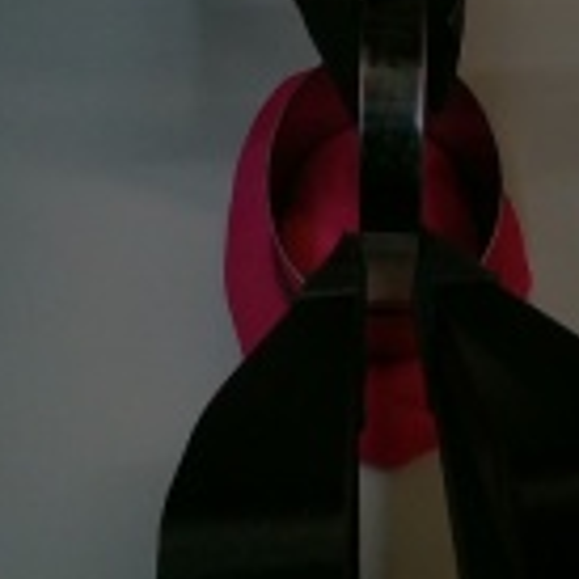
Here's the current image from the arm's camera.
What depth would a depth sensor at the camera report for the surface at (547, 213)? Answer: 0.151m
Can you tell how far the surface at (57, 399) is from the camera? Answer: 0.154m
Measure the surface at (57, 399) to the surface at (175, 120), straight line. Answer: 0.055m
